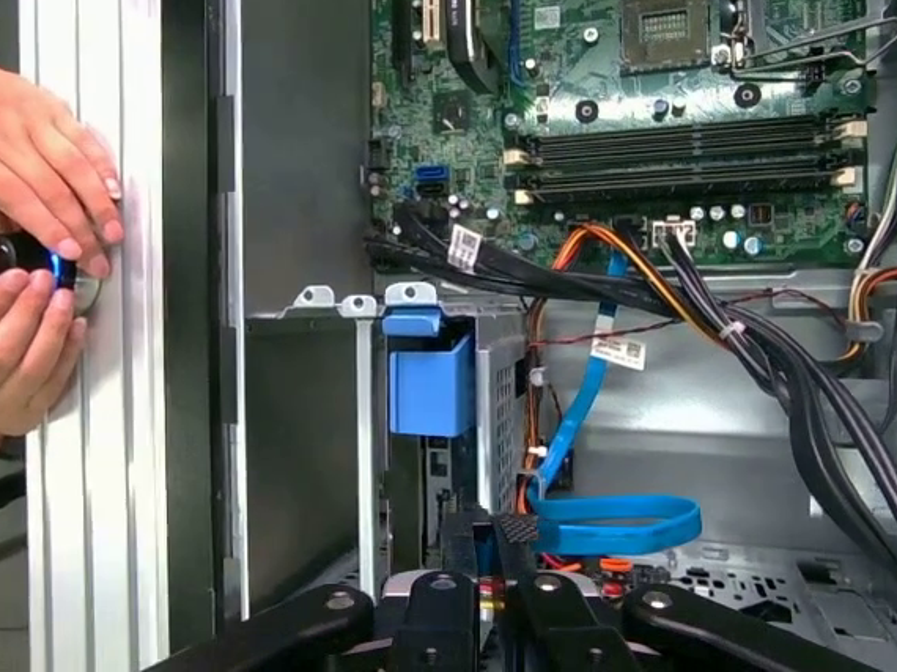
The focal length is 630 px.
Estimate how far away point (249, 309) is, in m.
0.21
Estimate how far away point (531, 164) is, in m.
0.32
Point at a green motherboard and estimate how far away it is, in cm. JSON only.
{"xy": [603, 112], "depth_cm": 31.7}
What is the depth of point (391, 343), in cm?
20.2
